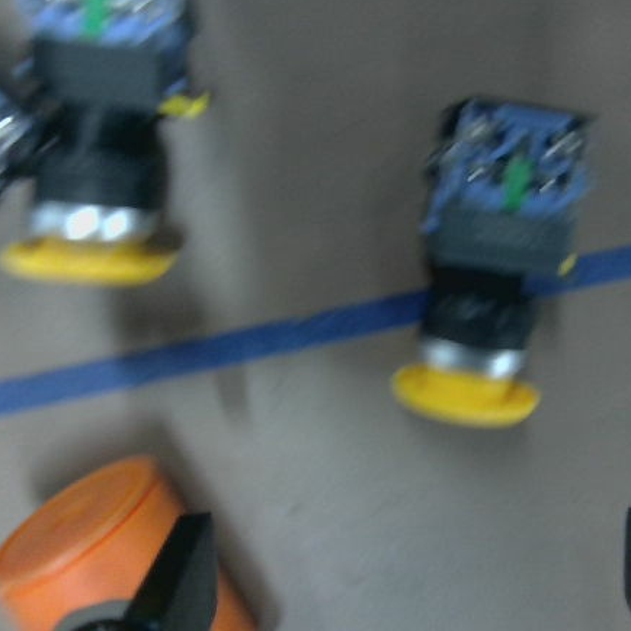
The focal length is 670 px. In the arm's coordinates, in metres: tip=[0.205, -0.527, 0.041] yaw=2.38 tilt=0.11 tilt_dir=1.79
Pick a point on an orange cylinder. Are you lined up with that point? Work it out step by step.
Orange cylinder: at (85, 551)
Where the gripper would land: (389, 446)
Offset right in the picture ≈ -0.079 m
Offset up in the picture ≈ -0.007 m
Picture right, in the arm's axes = (cos(yaw), sin(yaw)) = (cos(2.38), sin(2.38)) = (-0.724, 0.690)
Picture up, in the arm's axes = (-sin(yaw), cos(yaw)) = (-0.690, -0.724)
Move = offset right × picture right + offset up × picture up = -0.079 × (-0.724, 0.690) + (-0.007) × (-0.690, -0.724) = (0.062, -0.049) m
New position = tip + move = (0.205, -0.527) + (0.062, -0.049) = (0.267, -0.576) m
Length of the move = √(0.062² + (-0.049)²) = 0.079 m
Lined up (within 0.02 m)? 0.079 ≥ 0.02, so no
